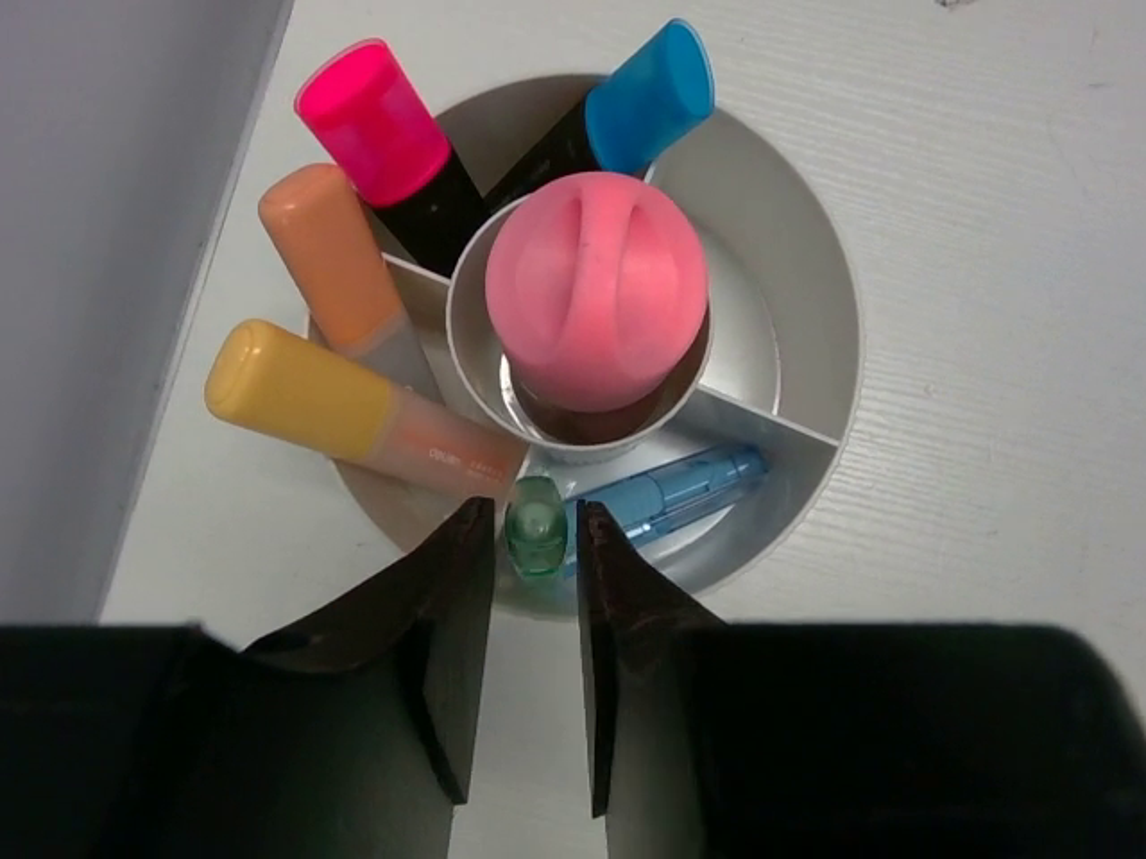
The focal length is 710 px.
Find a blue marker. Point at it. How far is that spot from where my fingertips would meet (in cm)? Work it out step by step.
Where the fingertips would meet: pixel (534, 515), depth ~ 14.9 cm
Blue marker: pixel (654, 501), depth ~ 20.8 cm
Forward = object depth - fingertip depth = 20.8 - 14.9 = 5.9 cm
Right of the fingertips ~ 3.3 cm
Down from the fingertips ~ 0.3 cm
Straight-line distance = sqrt(forward**2 + right**2 + down**2) = sqrt(5.9**2 + 3.3**2 + 0.3**2) = 6.8 cm
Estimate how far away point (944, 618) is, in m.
0.270
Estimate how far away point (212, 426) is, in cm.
28.6
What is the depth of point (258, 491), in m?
0.283
